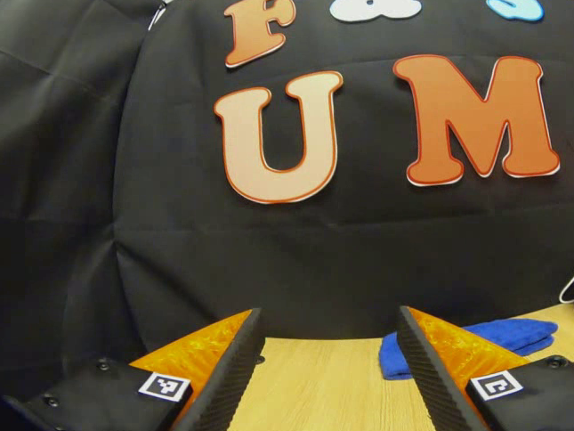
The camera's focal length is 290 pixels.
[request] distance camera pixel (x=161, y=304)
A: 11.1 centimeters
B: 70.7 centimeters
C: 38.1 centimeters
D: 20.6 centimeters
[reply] B
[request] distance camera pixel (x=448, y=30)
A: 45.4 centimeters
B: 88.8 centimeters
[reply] A
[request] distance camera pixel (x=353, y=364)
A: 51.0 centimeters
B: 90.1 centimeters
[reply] A
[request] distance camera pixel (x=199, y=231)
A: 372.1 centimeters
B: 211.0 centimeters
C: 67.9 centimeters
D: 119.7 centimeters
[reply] C
